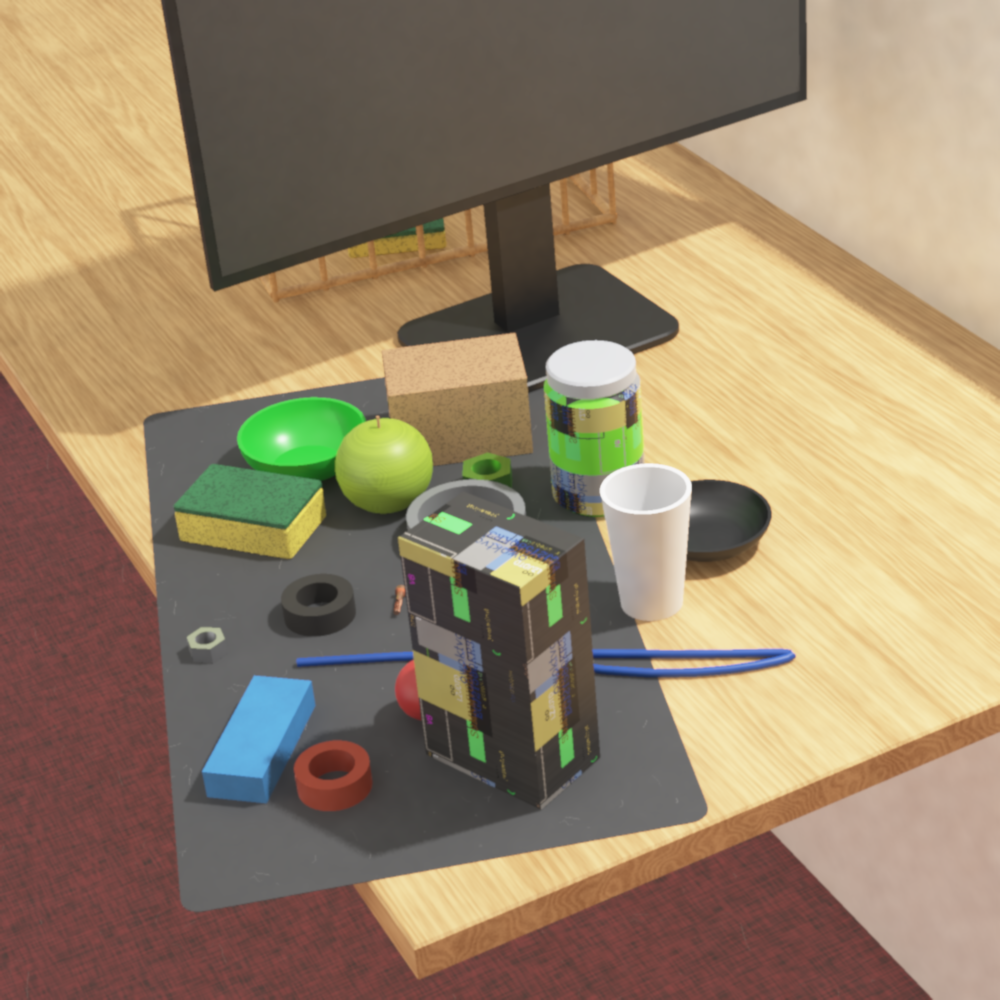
Q1. Measure longest side of the box at [502, 647]. (in m) Answer in JSON.
A1. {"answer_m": 0.20}

Q2. Ignore everything else; how wide is the roll of tape at [335, 789] in m? Answer in JSON.
A2. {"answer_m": 0.05}

Q3. Does the width of the box at [502, 647] exceed 0.17 metres? Answer in JSON.
A3. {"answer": false}

Q4. How far is the monitor at [458, 133] to the box at [502, 647] in m? Answer in JSON.
A4. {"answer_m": 0.61}

Q5. From this vantage point, how far off is the roll of tape at [335, 789] in m? Answer in JSON.
A5. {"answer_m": 1.48}

